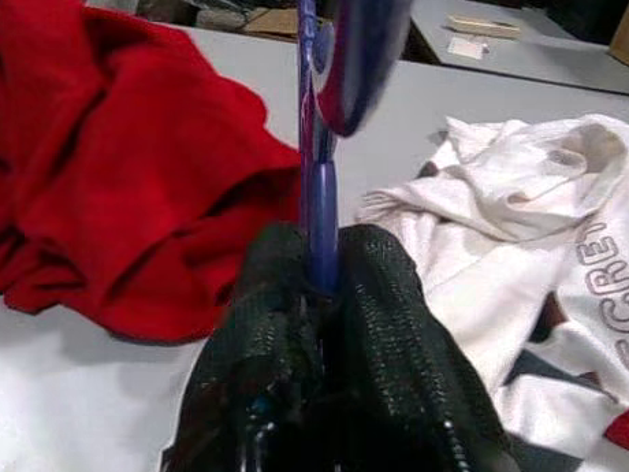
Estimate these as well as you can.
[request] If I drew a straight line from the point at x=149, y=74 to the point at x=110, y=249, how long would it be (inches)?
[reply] 3.7 in
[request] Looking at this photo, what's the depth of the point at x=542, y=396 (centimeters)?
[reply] Estimated at 23.8 cm.
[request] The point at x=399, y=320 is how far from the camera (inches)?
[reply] The point at x=399, y=320 sits about 2.7 in away.
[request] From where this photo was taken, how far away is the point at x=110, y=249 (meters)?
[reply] It's 0.246 m away.
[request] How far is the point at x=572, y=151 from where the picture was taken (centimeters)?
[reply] It's roughly 36.0 cm from the lens.
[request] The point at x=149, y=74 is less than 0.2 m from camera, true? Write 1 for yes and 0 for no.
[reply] 0
